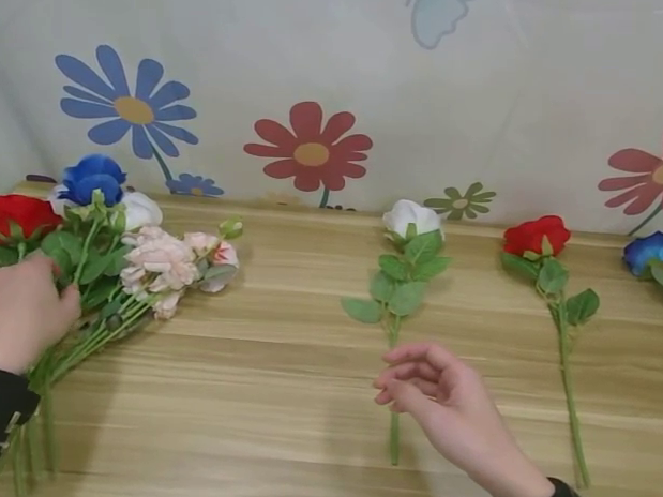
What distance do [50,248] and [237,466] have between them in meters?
0.327

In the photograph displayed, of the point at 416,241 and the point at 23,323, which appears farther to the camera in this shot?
the point at 416,241

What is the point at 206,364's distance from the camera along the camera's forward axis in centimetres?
55.4

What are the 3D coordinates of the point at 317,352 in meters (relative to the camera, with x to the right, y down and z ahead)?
(-0.016, 0.128, 0.572)

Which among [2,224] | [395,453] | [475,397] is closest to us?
[475,397]

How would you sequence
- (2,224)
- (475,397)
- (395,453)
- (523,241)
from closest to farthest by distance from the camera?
(475,397), (395,453), (2,224), (523,241)

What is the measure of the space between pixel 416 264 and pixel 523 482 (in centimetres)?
32.7

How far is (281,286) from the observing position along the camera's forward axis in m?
0.640

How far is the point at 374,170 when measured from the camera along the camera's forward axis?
0.666 meters

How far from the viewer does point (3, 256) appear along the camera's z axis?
58.8cm

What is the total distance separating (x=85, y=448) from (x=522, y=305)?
0.504 metres

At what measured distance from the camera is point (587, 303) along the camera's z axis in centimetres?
62.3

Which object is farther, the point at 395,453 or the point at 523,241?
the point at 523,241

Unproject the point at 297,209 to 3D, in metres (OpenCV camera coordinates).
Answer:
(-0.047, -0.059, 0.735)

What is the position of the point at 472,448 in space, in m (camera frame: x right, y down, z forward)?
(0.098, 0.153, 0.353)

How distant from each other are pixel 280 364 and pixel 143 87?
0.368 metres

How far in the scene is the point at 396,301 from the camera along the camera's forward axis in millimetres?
611

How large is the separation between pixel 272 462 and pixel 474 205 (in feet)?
1.441

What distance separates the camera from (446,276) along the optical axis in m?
0.660

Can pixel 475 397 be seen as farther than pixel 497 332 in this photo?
No

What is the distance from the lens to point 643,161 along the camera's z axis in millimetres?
606

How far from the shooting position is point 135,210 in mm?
636

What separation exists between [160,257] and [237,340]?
0.426 feet
